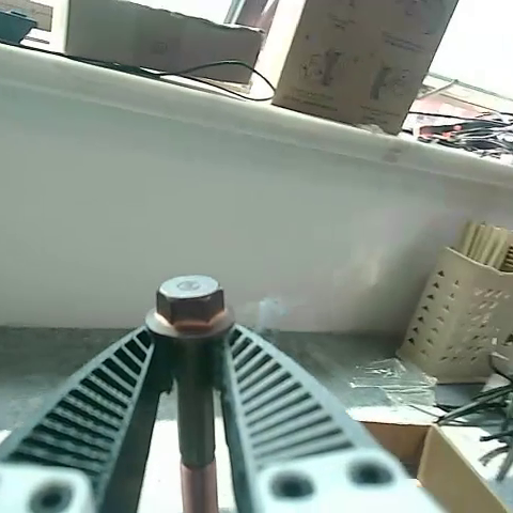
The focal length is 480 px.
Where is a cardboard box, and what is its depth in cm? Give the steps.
Pixel: (114, 31)
Opposite edges: (52, 20), (257, 55)
Size in the image = √((257 - 52)² + (55 - 20)²) = 208 px
True size ≈ 19.2 cm
Depth = focal length × true size / size in the image = 480 × 19.2 / 208 = 44.3 cm
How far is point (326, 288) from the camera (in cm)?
62.3
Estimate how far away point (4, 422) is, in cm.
37.7
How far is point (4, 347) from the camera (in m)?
0.465
